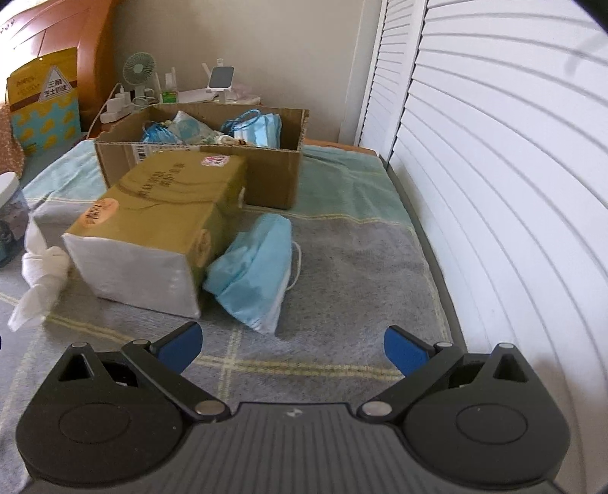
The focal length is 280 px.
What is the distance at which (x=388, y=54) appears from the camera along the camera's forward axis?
0.550 m

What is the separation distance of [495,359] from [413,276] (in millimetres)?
152

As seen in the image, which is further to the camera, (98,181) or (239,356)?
(98,181)

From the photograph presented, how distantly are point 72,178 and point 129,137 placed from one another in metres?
0.118

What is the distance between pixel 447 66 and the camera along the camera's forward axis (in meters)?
0.226

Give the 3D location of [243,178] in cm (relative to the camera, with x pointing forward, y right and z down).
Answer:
(23.7, -4.4, -7.1)

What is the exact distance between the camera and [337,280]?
0.663ft

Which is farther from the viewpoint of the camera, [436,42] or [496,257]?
[436,42]

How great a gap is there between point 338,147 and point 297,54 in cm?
57.4

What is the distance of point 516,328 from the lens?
0.134 meters

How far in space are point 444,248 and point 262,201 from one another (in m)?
0.182

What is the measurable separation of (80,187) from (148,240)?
0.864ft

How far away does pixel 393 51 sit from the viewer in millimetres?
510

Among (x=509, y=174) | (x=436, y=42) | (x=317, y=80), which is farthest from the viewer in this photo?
(x=317, y=80)

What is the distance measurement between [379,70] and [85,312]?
0.839 metres

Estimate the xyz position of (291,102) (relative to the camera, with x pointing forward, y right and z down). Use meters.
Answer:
(0.843, -0.011, -0.530)

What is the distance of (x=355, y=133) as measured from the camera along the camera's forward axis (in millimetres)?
879

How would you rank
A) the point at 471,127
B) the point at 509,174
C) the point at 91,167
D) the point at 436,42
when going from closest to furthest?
1. the point at 509,174
2. the point at 471,127
3. the point at 436,42
4. the point at 91,167

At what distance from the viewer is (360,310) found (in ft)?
0.611

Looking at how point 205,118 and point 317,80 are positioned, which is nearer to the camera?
point 205,118

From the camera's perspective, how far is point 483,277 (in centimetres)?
17.8

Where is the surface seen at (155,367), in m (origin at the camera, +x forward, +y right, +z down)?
(0.069, -0.039, 0.030)

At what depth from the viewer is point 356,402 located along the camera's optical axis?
141 millimetres
